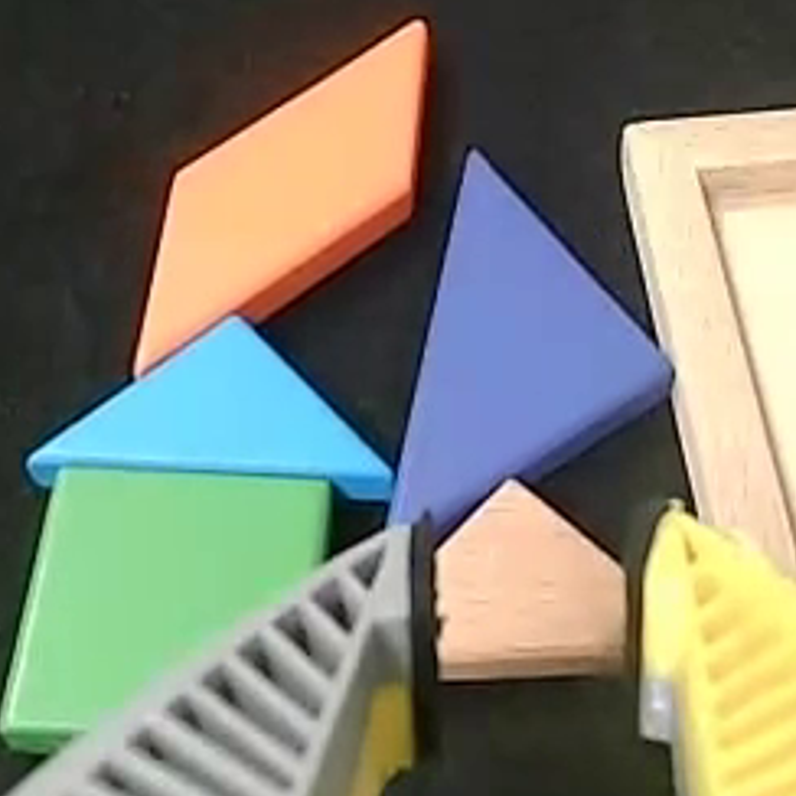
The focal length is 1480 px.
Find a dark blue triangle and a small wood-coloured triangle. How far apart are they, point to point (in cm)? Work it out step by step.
Dark blue triangle: pixel (517, 347), depth ≈ 20.1 cm
Small wood-coloured triangle: pixel (536, 549), depth ≈ 18.7 cm
Difference across the image ≈ 2.5 cm
Depth difference = 20.1 − 18.7 = 1.4 cm
Straight-line distance = √(difference across the image² + depth difference²) = √(2.5² + 1.4²) = 2.9 cm
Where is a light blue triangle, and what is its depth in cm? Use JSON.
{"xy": [220, 422], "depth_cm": 18.9}
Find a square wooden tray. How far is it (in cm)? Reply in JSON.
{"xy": [689, 298], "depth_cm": 20.6}
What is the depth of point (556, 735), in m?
0.18
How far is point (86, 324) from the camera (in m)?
0.20
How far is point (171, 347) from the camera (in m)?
0.20
